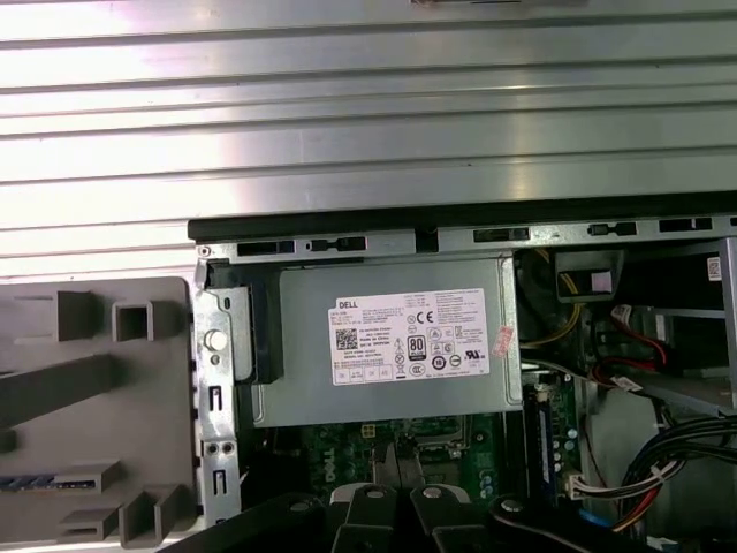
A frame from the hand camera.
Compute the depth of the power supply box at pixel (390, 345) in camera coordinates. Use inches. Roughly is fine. The range from the camera to the power supply box at pixel (390, 345) is 9 inches.
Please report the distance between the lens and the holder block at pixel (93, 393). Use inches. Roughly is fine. From the lens, the holder block at pixel (93, 393) is about 14 inches away.
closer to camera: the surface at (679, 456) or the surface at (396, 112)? Of the surface at (679, 456) and the surface at (396, 112), the camera is closer to the surface at (679, 456).
